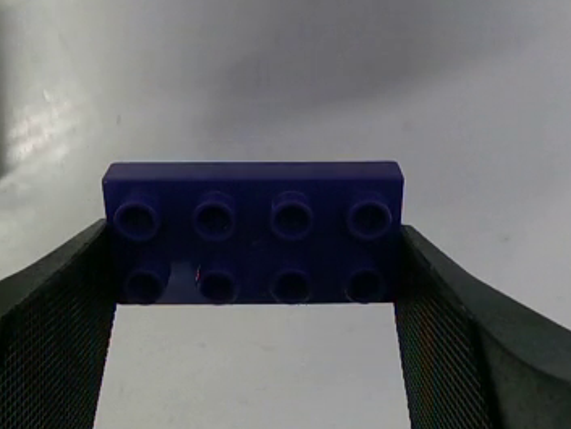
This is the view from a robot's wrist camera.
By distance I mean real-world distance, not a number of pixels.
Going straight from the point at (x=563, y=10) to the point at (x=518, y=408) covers 15 cm.
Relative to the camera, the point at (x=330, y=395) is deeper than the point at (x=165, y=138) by 7 cm.
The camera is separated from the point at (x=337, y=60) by 18 cm.
